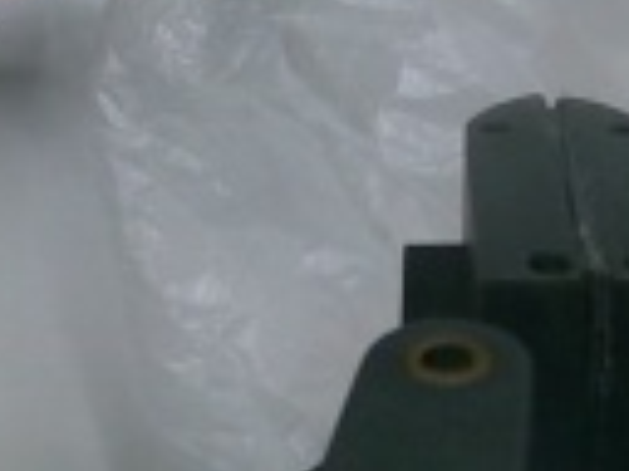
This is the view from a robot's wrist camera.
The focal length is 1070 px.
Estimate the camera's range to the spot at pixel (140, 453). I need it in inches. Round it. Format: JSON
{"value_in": 11}
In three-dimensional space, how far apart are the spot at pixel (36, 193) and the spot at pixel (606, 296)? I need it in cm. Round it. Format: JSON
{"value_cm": 29}
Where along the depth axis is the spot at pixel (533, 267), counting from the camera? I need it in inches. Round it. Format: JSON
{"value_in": 3}
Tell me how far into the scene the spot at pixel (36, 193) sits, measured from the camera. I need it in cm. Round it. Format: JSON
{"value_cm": 35}
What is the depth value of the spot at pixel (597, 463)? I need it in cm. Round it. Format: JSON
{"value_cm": 8}
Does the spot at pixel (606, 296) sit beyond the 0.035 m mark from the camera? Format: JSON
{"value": true}
